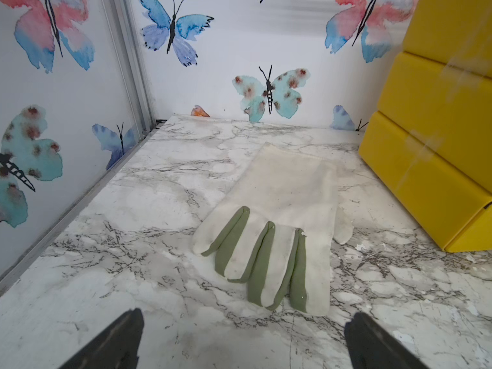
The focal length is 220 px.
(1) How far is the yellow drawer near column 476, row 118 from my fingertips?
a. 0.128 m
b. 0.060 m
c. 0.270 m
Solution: c.
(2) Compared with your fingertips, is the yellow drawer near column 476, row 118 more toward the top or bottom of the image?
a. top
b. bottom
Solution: a.
